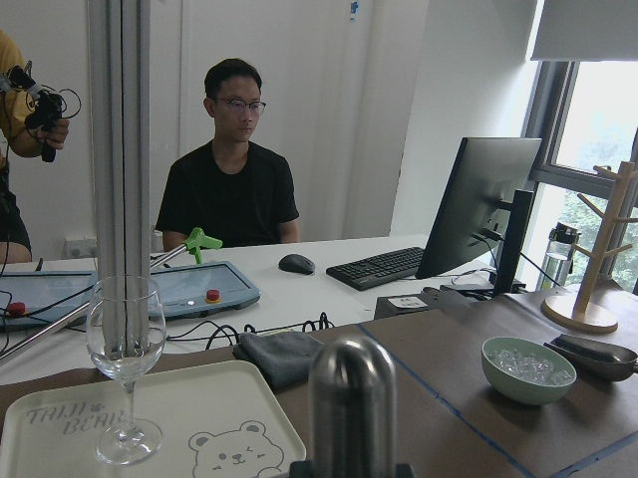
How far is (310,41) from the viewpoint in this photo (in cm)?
267.6

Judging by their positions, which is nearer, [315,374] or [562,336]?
[315,374]

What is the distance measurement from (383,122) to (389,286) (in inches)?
54.18

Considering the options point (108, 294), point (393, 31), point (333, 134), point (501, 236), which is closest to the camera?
point (108, 294)

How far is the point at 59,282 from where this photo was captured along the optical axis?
105.7 centimetres

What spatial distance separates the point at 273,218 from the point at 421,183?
107.4 centimetres

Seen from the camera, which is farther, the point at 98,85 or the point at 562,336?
the point at 562,336

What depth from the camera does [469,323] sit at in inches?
36.05

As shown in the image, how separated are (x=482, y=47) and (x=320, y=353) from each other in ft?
8.65

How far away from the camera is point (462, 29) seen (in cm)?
229.0

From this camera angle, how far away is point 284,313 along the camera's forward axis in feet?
3.58

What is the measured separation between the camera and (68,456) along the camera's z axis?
496 millimetres

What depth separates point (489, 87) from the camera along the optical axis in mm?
2542

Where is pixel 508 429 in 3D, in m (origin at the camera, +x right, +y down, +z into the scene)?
(0.256, 0.255, 0.626)

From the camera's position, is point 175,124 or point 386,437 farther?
point 175,124

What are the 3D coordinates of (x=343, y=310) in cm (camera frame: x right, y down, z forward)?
(5.9, 16.9, 114.4)

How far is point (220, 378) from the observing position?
653 mm

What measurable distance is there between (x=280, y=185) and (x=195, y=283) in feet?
2.31

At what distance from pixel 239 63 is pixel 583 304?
1263 millimetres

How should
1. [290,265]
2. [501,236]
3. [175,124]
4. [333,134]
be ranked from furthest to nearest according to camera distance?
[333,134] → [175,124] → [290,265] → [501,236]

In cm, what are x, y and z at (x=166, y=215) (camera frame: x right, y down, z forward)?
(-53.8, -9.2, 163.6)

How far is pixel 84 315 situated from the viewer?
92.7 centimetres

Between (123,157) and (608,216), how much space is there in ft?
2.93
